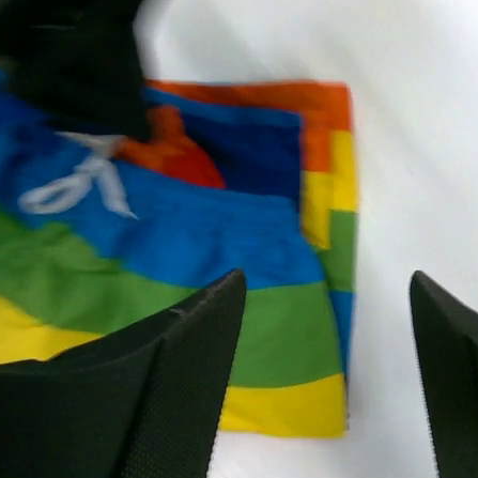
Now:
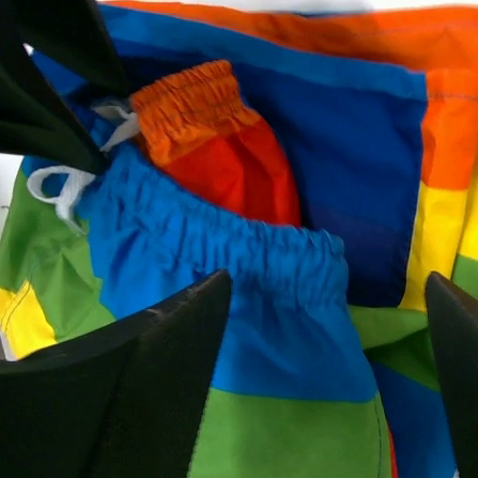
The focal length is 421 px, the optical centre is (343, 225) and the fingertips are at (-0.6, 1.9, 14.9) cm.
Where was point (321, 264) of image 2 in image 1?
[292, 214]
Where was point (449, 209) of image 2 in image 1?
[325, 184]
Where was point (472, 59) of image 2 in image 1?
[320, 105]
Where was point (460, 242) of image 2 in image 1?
[331, 202]
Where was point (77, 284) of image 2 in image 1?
[64, 275]
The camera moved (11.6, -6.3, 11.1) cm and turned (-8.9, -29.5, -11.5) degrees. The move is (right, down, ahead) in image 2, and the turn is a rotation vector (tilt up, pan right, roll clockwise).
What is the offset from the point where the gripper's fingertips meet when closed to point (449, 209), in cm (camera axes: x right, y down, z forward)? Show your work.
Same point in image 1: (325, 184)
Lens distortion: small
With the camera's turn undone = (325, 184) rotated by (8.9, 29.5, 11.5) degrees = (578, 127)
Disparity in x = 578 − 449 = 129 px
Pixels from centre = 578 − 343 = 235 px
Depth = (focal length × move right − pixels from centre × move ahead) / disparity = (421 × 11.6 − 235 × 11.1) / 129 = (4883.6 − 2608.5) / 129 = 2275.1 / 129 = 17.6 cm
Right of the camera = (x − centre x) × depth / focal length = (449 − 343) × 17.6 / 421 = 4.4 cm
Down from the camera = (y − centre y) × depth / focal length = (209 − 225) × 17.6 / 421 = -0.7 cm
Offset = (right, down, depth) − fingertips = (4.4, -0.7, 17.6) − (-0.6, 1.9, 14.9) = (5.0, -2.6, 2.7) cm
Between the fingers? no
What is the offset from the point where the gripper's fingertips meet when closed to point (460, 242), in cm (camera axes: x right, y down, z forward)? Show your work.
Same point in image 1: (331, 202)
Lens distortion: small
With the camera's turn undone = (331, 202) rotated by (8.9, 29.5, 11.5) degrees = (580, 149)
Disparity in x = 580 − 460 = 120 px
Pixels from centre = 580 − 343 = 237 px
Depth = (focal length × move right − pixels from centre × move ahead) / disparity = (421 × 11.6 − 237 × 11.1) / 120 = (4883.6 − 2630.7) / 120 = 2252.9 / 120 = 18.8 cm
Right of the camera = (x − centre x) × depth / focal length = (460 − 343) × 18.8 / 421 = 5.2 cm
Down from the camera = (y − centre y) × depth / focal length = (242 − 225) × 18.8 / 421 = 0.8 cm
Offset = (right, down, depth) − fingertips = (5.2, 0.8, 18.8) − (-0.6, 1.9, 14.9) = (5.8, -1.1, 3.9) cm
Between the fingers? no
